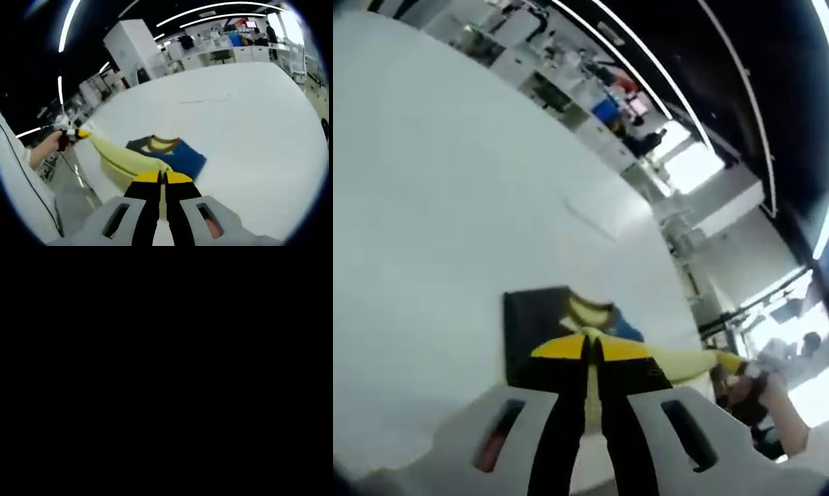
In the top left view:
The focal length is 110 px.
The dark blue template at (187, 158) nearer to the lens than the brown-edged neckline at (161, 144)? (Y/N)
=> Y.
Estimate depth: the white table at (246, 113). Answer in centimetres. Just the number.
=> 30.3
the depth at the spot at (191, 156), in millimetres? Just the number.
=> 287
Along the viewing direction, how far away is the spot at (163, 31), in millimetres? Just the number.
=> 4992
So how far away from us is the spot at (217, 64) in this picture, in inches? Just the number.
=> 100.5
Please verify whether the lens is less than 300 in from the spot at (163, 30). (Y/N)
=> Y.
